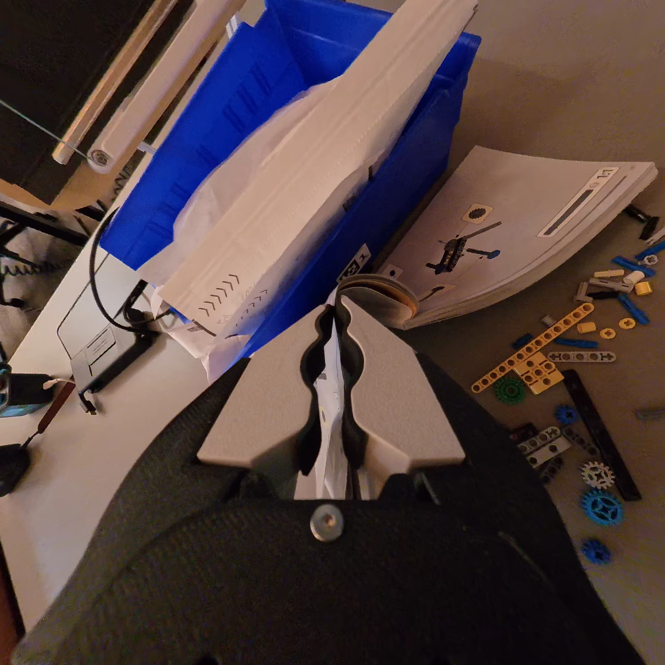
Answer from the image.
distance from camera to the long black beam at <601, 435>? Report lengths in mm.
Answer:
about 190 mm
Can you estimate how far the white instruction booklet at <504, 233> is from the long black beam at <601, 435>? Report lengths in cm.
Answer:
about 16.4 cm
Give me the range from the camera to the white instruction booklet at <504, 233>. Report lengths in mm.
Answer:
about 235 mm
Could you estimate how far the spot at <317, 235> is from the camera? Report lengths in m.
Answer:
about 0.182 m
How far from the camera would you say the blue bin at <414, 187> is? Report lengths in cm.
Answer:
about 23.2 cm
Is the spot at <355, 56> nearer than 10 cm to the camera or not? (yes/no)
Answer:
no
